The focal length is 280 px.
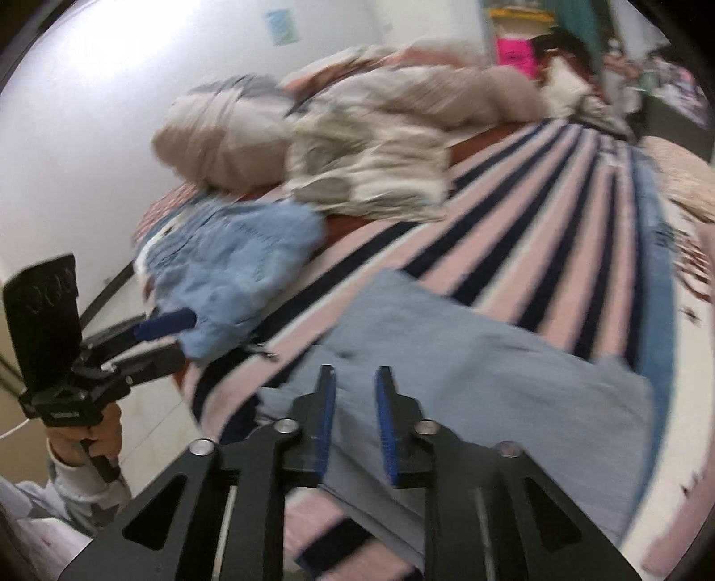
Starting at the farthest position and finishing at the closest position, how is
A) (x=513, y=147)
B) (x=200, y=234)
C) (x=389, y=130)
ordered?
1. (x=513, y=147)
2. (x=389, y=130)
3. (x=200, y=234)

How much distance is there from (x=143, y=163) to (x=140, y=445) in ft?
6.033

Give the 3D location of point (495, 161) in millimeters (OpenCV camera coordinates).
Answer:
(303, -300, 463)

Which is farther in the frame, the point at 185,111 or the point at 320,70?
the point at 320,70

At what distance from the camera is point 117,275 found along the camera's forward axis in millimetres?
1557

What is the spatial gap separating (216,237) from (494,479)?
1.193 ft

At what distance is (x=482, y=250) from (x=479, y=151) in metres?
0.375

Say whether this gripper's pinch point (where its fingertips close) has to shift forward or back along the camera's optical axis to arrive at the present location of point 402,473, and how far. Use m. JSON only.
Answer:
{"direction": "back", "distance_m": 0.069}

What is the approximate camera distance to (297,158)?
43.8 centimetres

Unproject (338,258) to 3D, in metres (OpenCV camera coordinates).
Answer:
(-0.016, -0.057, 0.339)

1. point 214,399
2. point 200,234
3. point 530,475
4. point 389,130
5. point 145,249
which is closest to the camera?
point 530,475

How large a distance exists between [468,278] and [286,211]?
21.9cm

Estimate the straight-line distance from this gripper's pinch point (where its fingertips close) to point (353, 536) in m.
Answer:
0.123

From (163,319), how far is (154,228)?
65.5cm

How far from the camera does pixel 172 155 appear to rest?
1.572 feet

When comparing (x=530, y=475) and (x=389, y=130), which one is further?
(x=389, y=130)

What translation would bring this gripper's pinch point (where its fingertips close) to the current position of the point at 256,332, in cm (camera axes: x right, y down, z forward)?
(-10.4, -0.5, 15.8)

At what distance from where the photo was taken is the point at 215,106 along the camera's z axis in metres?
0.456

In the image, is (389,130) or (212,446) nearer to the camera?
(212,446)

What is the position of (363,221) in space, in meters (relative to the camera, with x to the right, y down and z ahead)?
(0.019, -0.118, 0.385)

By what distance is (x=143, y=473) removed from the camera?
662 mm

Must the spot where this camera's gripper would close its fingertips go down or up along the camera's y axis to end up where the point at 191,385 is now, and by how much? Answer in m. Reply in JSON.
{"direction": "down", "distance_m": 0.055}

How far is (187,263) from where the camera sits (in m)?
0.305

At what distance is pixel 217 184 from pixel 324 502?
0.700 m

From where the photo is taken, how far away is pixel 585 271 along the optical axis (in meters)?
0.240

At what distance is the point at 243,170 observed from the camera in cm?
53.8

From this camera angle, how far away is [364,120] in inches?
16.10
